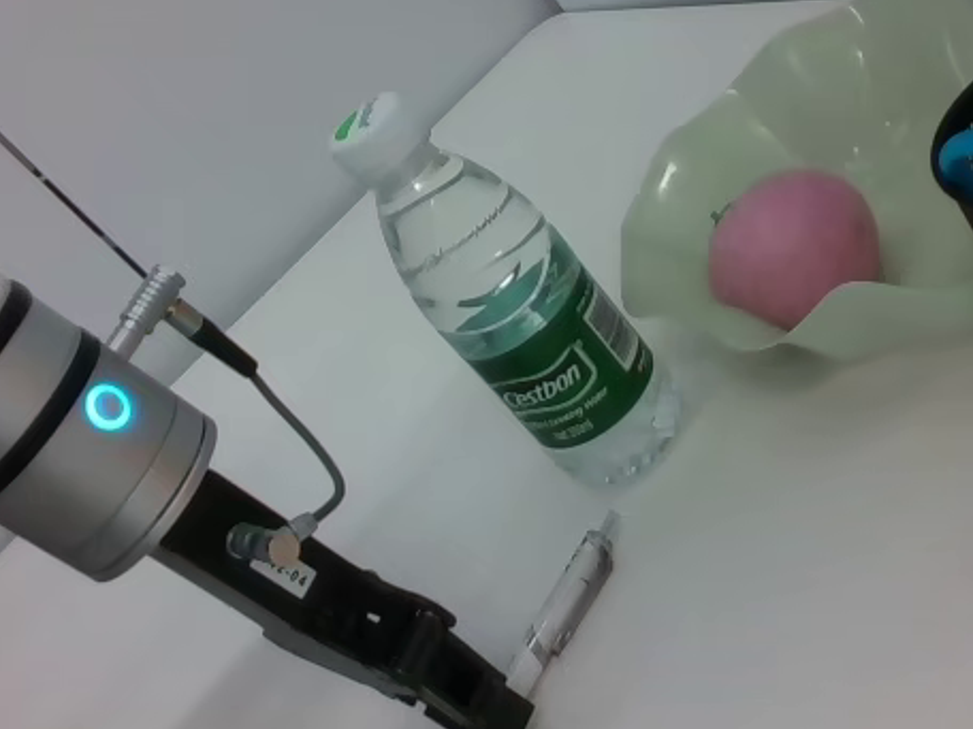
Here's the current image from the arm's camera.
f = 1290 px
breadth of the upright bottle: 60 mm.
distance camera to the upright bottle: 472 mm.
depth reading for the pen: 471 mm.
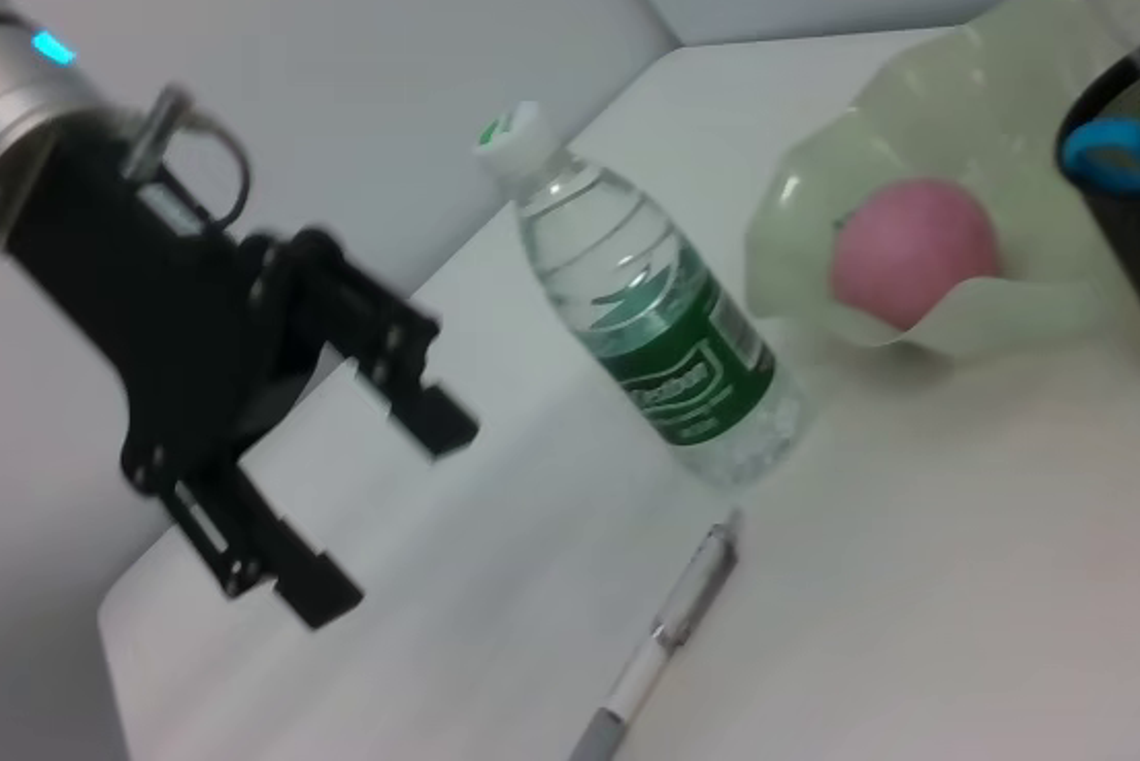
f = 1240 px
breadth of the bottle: 60 mm.
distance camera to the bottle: 479 mm.
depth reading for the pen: 462 mm.
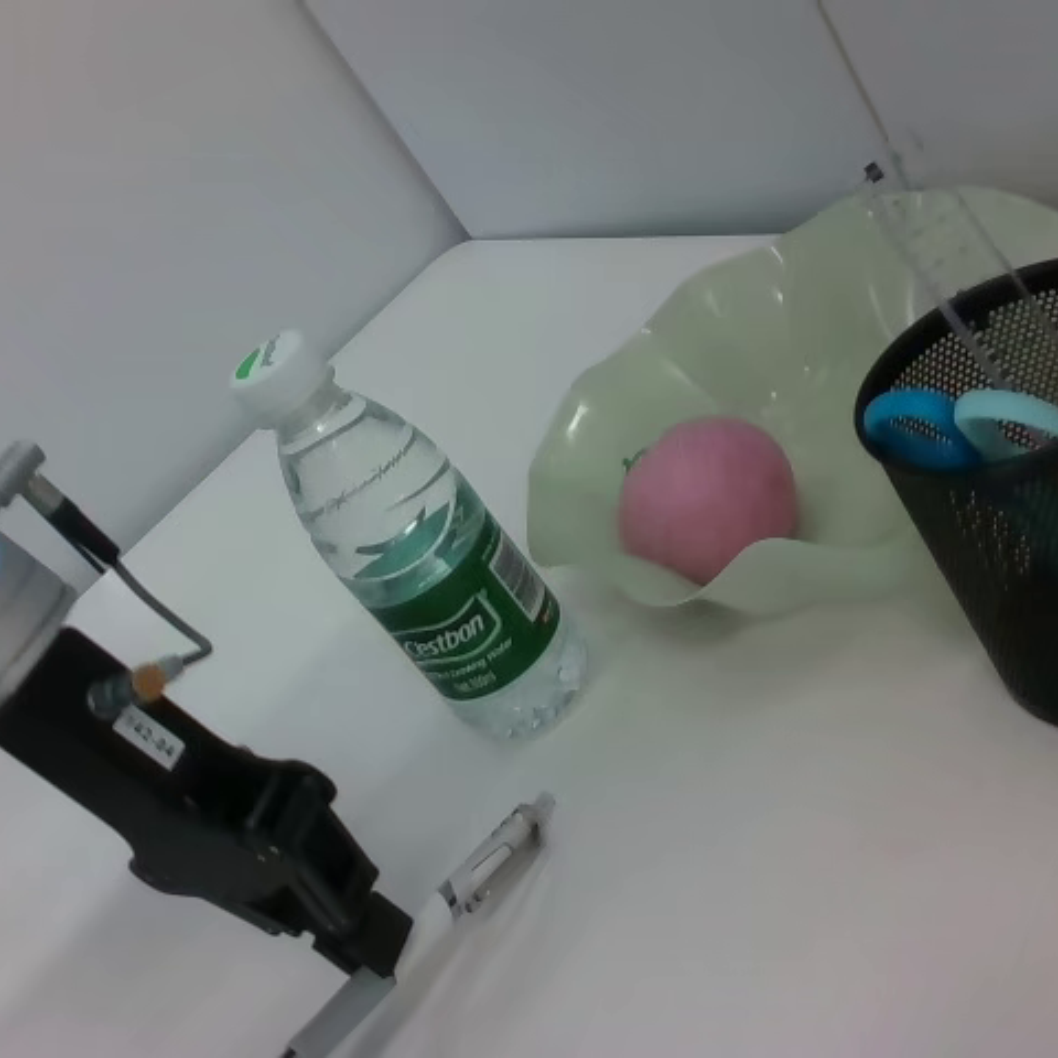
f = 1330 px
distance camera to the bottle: 470 mm.
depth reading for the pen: 459 mm.
